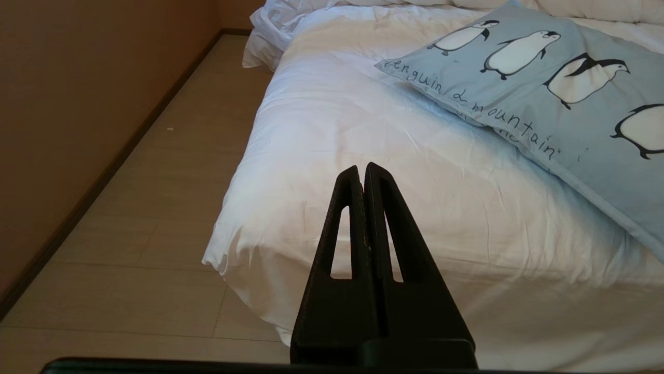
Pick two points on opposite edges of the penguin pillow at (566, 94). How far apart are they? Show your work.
Real size ≈ 22.7 cm
Edges: (525, 155), (607, 35)
Size in the image = √((607 - 525)² + (155 - 35)²) = 145 px
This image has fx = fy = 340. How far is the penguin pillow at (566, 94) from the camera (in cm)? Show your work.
Depth = focal length · real size / size in the image = 340 · 22.7 / 145 = 53.2 cm
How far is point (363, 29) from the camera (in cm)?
97.9
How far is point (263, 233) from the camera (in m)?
0.46
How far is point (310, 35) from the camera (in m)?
0.94
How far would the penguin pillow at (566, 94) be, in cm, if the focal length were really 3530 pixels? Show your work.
Depth = focal length · real size / size in the image = 3530 · 22.7 / 145 = 552.6 cm
